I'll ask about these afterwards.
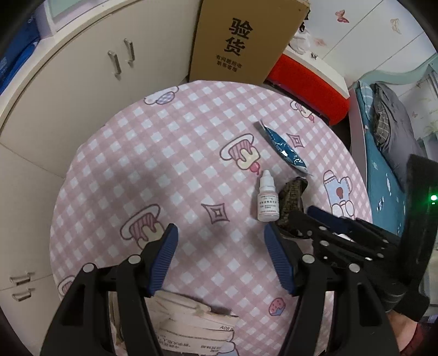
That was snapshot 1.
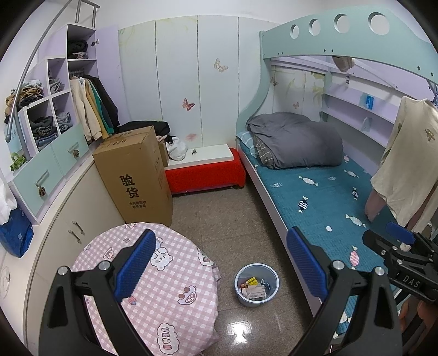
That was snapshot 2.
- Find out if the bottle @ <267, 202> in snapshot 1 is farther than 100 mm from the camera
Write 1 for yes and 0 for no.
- 1
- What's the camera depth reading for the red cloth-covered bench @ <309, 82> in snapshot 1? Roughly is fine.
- approximately 951 mm
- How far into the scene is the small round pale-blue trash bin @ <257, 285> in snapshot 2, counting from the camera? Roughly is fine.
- approximately 912 mm
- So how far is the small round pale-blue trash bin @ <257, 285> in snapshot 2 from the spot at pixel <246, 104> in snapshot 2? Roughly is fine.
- approximately 1639 mm
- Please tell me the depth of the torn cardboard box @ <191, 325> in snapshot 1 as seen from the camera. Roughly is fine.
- approximately 130 mm
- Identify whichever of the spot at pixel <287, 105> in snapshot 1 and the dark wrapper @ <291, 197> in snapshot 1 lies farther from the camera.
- the spot at pixel <287, 105> in snapshot 1
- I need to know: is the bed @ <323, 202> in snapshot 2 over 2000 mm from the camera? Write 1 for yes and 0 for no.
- 0
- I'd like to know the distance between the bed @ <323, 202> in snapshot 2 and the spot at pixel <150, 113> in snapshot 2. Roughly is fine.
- approximately 1723 mm
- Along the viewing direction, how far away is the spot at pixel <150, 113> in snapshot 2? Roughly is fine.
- approximately 1511 mm
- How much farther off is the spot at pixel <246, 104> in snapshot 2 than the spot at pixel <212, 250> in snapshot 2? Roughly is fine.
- approximately 375 mm
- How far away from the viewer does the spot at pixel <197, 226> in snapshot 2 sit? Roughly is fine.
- approximately 1455 mm
